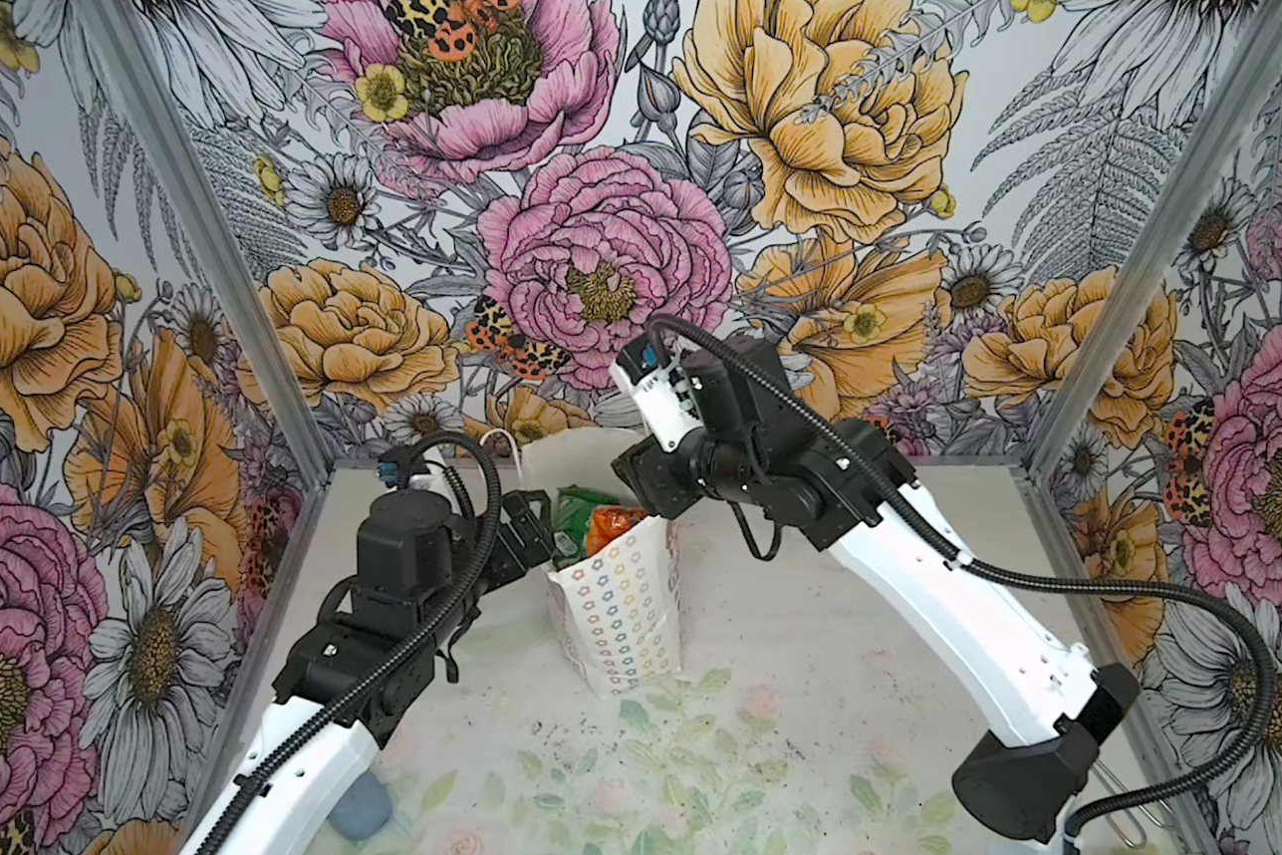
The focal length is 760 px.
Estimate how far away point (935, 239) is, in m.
0.990
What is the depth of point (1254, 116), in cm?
83.2
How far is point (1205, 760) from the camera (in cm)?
92.2
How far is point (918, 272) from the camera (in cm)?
102.5
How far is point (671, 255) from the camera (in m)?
0.998
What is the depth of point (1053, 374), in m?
1.152
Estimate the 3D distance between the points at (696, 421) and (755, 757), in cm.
47.1
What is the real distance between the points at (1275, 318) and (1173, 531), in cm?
27.5
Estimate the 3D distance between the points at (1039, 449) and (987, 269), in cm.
36.0
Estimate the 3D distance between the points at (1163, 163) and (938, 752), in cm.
76.1
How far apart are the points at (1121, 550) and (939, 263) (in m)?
0.484
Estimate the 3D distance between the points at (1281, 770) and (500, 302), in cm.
108.1
